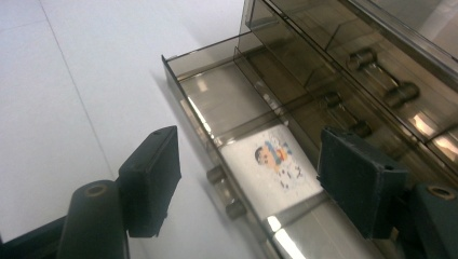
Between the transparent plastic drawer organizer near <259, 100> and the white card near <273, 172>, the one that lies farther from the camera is the transparent plastic drawer organizer.
